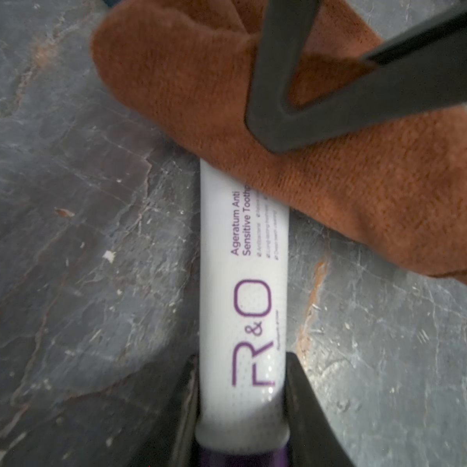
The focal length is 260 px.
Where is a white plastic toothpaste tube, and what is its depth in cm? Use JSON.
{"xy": [241, 427], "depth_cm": 7.0}
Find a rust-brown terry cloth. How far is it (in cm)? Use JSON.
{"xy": [425, 185], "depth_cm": 7.2}
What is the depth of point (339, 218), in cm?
8.7
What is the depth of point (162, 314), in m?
0.101
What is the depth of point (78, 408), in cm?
8.5
